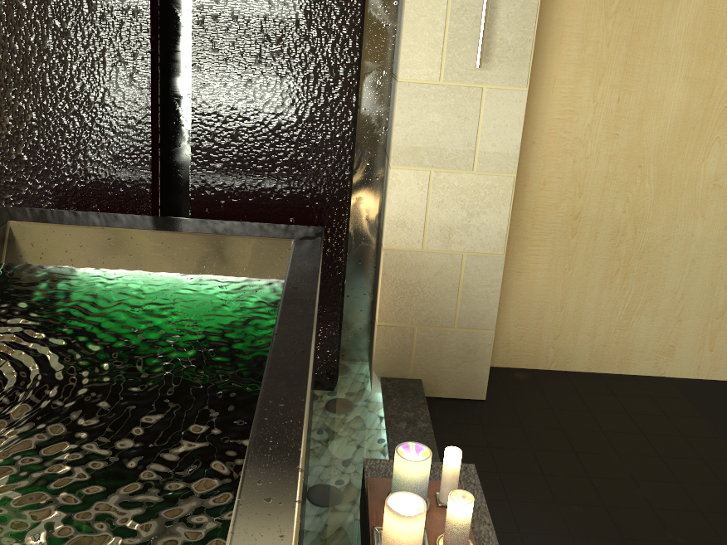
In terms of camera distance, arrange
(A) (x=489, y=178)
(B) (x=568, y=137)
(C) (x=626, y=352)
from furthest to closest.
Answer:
1. (C) (x=626, y=352)
2. (B) (x=568, y=137)
3. (A) (x=489, y=178)

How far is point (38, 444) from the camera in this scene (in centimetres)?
134

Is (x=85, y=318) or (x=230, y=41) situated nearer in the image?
(x=85, y=318)

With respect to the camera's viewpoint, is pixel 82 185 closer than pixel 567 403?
Yes

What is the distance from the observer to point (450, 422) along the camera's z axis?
2.80m

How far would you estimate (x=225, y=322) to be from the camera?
1935mm

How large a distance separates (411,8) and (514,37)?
0.37 meters

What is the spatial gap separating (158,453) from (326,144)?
155cm

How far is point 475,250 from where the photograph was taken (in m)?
2.78

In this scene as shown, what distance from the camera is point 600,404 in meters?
3.03

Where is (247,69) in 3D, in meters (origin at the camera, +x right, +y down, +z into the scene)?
(-0.41, -0.71, 2.56)

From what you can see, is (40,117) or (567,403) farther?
(567,403)

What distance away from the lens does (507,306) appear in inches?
126

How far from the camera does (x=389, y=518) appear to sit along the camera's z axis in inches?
66.6

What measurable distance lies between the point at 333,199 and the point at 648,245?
54.8 inches

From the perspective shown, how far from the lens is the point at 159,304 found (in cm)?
200

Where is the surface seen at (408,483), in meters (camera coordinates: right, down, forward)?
(0.11, 0.52, 1.85)

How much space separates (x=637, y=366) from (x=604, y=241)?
61cm

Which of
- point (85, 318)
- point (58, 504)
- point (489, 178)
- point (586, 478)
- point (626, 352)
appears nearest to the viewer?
point (58, 504)

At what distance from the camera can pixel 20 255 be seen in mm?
2236

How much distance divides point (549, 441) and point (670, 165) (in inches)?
48.9

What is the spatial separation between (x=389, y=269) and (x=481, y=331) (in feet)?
1.46

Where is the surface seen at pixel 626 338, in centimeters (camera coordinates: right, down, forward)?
(116, 29, 327)
